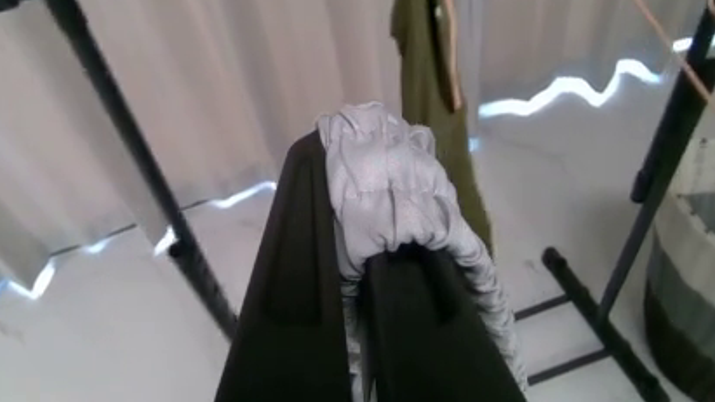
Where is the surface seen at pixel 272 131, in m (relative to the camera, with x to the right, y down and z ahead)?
(-0.235, -0.190, 1.518)

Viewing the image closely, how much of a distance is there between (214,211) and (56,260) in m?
0.492

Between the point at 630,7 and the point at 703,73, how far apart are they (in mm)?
993

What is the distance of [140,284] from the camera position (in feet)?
5.080

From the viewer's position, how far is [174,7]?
116.6cm

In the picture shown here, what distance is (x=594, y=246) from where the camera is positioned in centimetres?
149.6

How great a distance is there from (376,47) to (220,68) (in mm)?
408

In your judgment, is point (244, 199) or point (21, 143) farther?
point (244, 199)

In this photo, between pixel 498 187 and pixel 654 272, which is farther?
pixel 498 187

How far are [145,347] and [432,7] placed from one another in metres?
1.214

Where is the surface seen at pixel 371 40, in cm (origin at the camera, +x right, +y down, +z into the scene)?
(3.2, -40.7, 142.8)

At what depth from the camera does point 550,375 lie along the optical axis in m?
1.311

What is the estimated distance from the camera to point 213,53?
1285 mm

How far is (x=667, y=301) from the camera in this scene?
45.84 inches

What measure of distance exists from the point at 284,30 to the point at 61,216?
2.611 ft

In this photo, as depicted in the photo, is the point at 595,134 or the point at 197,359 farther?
the point at 595,134

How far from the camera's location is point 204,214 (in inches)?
65.82

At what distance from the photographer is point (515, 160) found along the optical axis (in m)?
1.693

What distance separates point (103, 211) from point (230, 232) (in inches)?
14.32

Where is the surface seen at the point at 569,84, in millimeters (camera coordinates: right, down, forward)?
(653, -366, 1828)

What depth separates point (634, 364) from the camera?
1285 mm
